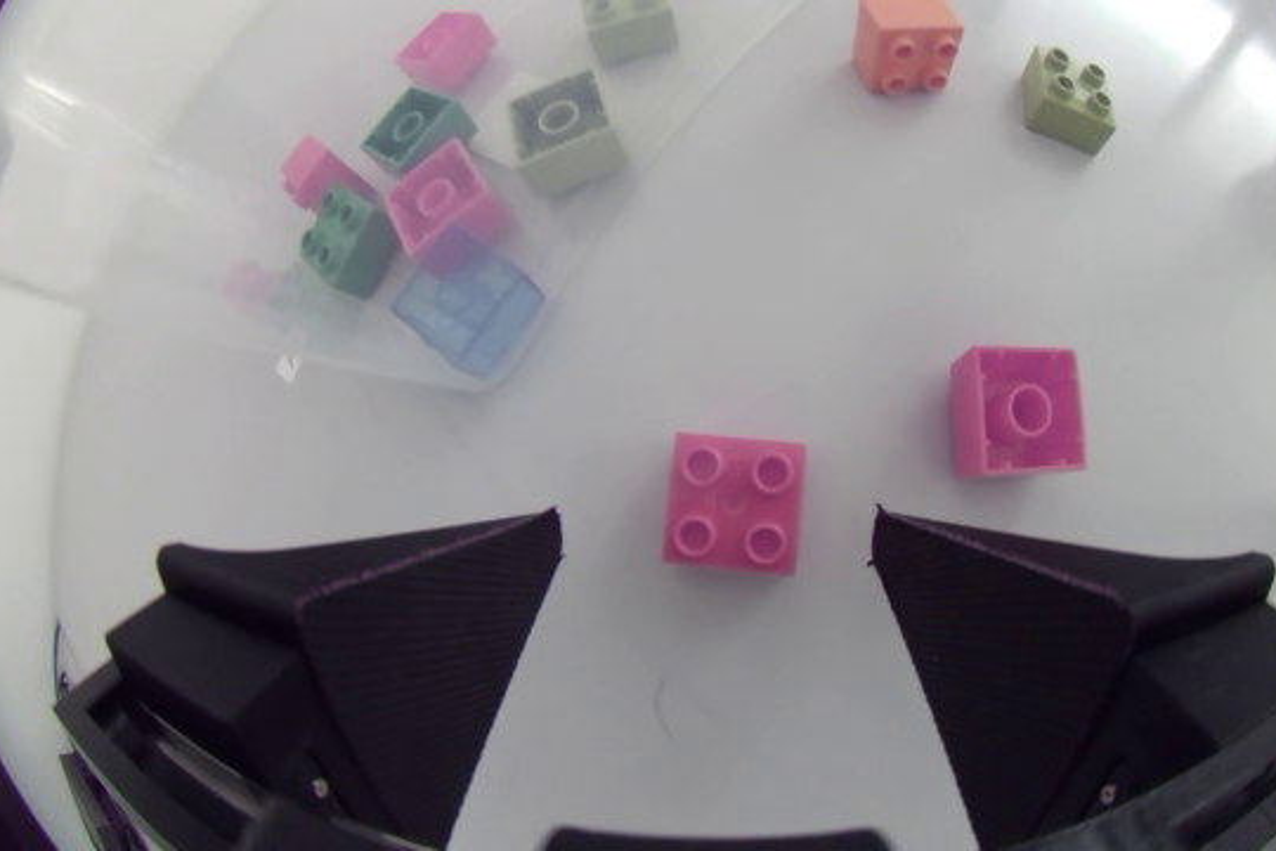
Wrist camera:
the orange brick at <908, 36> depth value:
13.6cm.
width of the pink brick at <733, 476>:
3.0cm.
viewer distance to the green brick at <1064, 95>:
13.5cm.
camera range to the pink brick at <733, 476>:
12.2cm.
